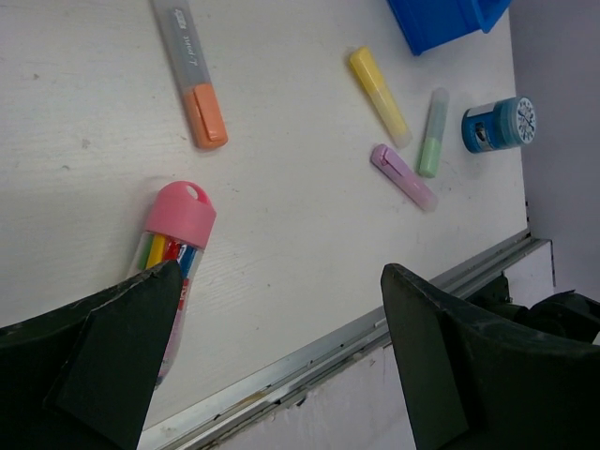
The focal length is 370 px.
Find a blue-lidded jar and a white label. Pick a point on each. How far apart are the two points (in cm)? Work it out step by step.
Blue-lidded jar: at (504, 124), depth ≈ 45.9 cm
White label: at (482, 110), depth ≈ 48.6 cm
Offset in the image plane ≈ 3.0 cm
Depth offset = 48.6 - 45.9 = 2.7 cm
Total distance = √(offset in the image plane² + depth offset²) = √(3.0² + 2.7²) = 4.0 cm
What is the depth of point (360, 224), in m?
0.389
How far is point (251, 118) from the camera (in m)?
0.309
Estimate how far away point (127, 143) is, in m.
0.251
